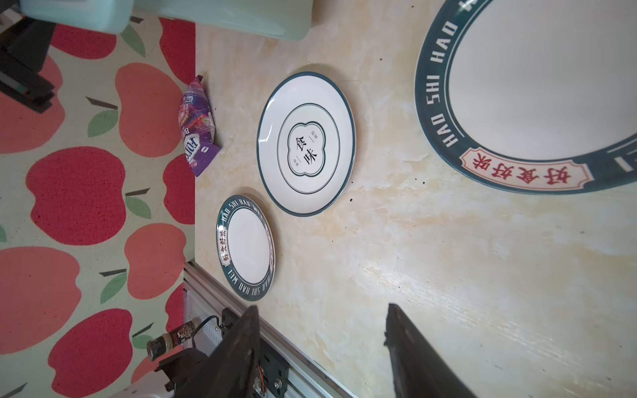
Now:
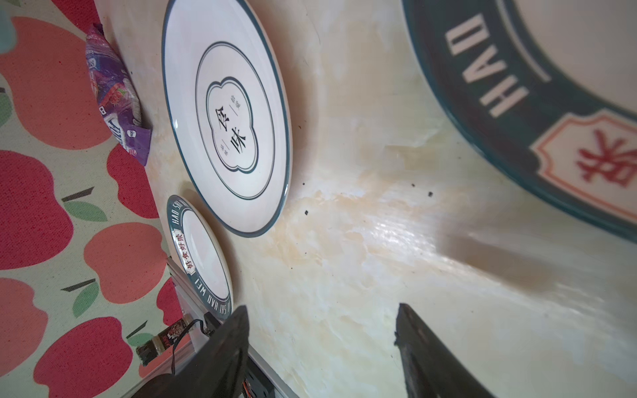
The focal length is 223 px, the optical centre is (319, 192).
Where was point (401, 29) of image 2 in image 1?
[413, 112]
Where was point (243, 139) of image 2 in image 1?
[314, 156]
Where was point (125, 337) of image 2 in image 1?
[131, 336]
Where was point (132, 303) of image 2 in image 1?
[147, 301]
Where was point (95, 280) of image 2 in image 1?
[126, 270]
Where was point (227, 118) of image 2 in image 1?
[304, 143]
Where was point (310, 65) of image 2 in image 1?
[367, 121]
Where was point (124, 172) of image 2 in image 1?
[174, 180]
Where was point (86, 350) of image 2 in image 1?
[97, 340]
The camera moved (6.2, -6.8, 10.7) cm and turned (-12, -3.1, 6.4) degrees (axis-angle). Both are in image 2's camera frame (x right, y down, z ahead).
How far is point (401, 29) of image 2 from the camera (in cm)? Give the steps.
In image 1: (413, 112)
Lens distortion: small, but non-square pixels can throw off triangulation
Depth ≈ 9.3 cm
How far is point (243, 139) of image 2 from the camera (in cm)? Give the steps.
In image 1: (314, 156)
Lens distortion: small
Corrected for the turn = (314, 156) rotated by (12, 3.1, -6.4) degrees = (319, 106)
Shift in x = 319 - 243 = 76 px
Pixels from centre = 319 - 319 = 0 px
Depth = (focal length × move right - pixels from centre × move ahead) / shift = (223 × 6.2 - 0 × 10.7) / 76 = (1382.6 - 0) / 76 = 1382.6 / 76 = 18.2 cm
